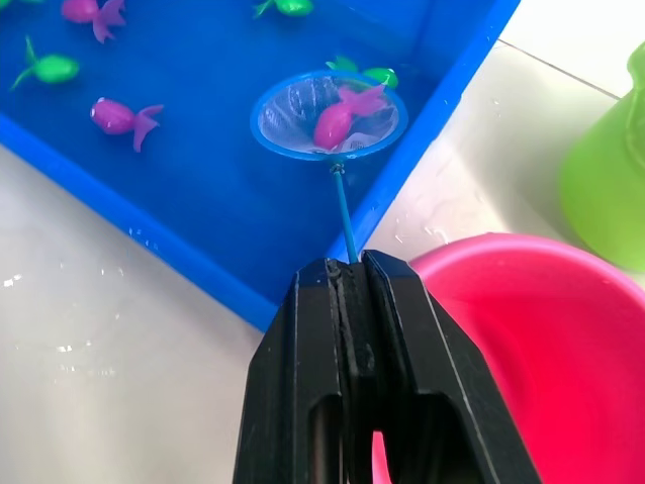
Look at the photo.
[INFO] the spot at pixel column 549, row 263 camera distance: 0.15m
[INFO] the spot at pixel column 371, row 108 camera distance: 0.19m
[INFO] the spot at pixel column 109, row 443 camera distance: 0.20m
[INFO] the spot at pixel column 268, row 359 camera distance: 0.06m
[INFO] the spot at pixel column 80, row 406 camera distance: 0.20m
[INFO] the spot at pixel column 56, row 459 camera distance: 0.19m
